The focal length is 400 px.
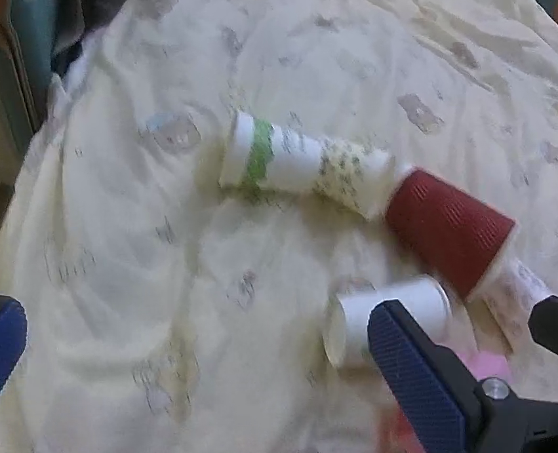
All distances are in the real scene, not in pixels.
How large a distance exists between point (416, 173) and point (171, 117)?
23.9cm

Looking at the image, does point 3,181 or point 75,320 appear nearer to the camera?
point 75,320

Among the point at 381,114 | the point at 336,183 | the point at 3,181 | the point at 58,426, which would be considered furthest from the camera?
the point at 3,181

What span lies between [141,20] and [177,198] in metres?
0.306

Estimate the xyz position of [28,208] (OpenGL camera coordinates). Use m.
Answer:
(-0.191, 0.011, -0.268)

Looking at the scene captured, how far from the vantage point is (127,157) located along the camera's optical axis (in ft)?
1.072

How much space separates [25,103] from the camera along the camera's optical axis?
373mm

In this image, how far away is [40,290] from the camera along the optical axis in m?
0.244

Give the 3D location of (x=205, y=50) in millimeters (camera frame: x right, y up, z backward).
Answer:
(-81, 206, -437)

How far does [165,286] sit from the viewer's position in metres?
0.297

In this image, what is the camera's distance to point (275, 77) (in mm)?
475

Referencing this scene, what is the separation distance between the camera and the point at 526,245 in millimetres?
399

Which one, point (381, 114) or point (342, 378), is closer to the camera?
point (342, 378)

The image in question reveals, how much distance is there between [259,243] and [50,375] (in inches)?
7.95

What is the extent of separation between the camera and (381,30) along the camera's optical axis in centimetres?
62.9

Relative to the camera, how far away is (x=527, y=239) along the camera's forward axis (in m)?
0.403

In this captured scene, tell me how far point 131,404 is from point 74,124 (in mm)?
249

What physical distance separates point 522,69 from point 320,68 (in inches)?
18.86

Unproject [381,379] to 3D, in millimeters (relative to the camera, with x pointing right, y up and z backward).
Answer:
(86, -122, -301)

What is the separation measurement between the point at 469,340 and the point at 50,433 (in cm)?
34.4

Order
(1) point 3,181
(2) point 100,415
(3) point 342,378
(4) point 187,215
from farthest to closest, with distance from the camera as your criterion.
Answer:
(1) point 3,181 → (4) point 187,215 → (3) point 342,378 → (2) point 100,415

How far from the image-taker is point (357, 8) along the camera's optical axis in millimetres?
678

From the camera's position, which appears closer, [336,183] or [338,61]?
[336,183]
